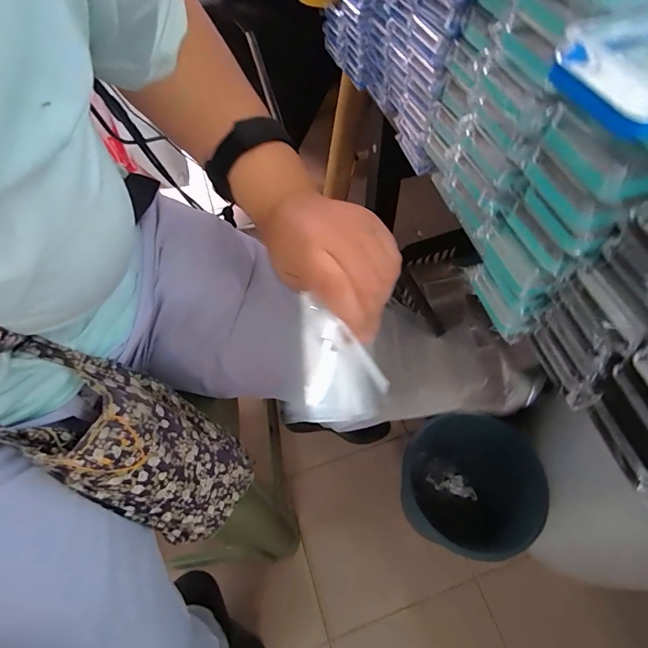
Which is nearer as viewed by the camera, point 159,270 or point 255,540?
point 159,270

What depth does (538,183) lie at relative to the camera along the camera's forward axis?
8.83 inches

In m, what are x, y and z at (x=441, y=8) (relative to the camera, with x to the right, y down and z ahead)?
(0.088, -0.234, 0.291)

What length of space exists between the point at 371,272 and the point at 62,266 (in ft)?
0.523

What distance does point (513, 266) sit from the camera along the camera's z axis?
0.267 meters

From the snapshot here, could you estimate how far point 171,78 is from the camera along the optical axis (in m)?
0.283

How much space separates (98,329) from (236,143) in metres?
0.189

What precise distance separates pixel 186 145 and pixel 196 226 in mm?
99

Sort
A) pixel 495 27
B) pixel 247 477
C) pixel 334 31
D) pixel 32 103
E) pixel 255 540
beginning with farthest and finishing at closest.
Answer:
pixel 255 540
pixel 334 31
pixel 247 477
pixel 495 27
pixel 32 103

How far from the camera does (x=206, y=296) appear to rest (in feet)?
1.296

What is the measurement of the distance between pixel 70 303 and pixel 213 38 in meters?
0.235

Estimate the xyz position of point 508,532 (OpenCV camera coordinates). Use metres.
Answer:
(0.348, 0.394, 0.740)

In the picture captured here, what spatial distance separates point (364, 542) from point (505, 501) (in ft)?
0.954

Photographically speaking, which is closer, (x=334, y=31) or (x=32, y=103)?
(x=32, y=103)

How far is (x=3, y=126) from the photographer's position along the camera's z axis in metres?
0.135

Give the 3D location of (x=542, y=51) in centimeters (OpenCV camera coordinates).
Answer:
(11.1, -13.8, 19.9)

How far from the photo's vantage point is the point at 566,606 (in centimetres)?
73.6

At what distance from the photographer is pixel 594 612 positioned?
710 mm

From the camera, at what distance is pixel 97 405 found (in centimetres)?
33.1

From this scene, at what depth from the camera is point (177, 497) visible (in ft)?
1.162

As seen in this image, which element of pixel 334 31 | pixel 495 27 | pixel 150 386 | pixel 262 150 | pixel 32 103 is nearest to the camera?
pixel 32 103

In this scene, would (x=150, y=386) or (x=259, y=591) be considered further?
(x=259, y=591)

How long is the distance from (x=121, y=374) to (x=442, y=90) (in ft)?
1.159
